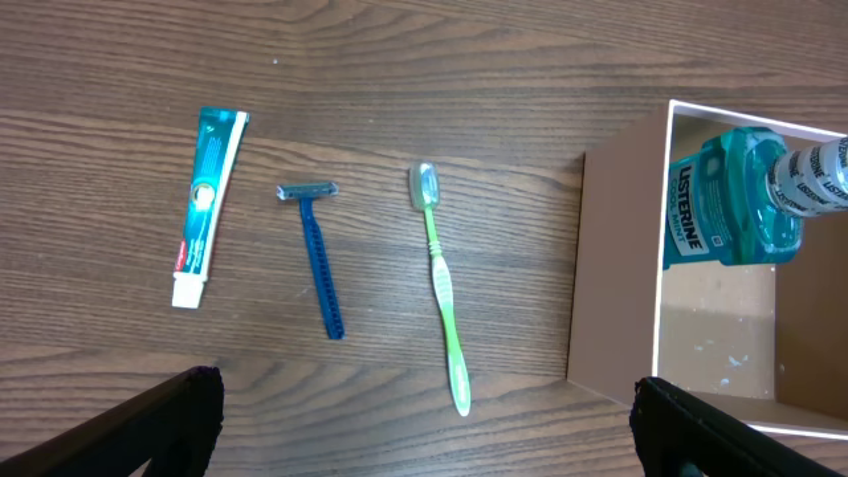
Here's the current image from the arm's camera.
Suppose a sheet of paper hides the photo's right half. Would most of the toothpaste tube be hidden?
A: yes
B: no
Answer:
B
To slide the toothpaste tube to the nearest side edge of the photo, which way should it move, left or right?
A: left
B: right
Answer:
A
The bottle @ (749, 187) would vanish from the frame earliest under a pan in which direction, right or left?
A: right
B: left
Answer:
B
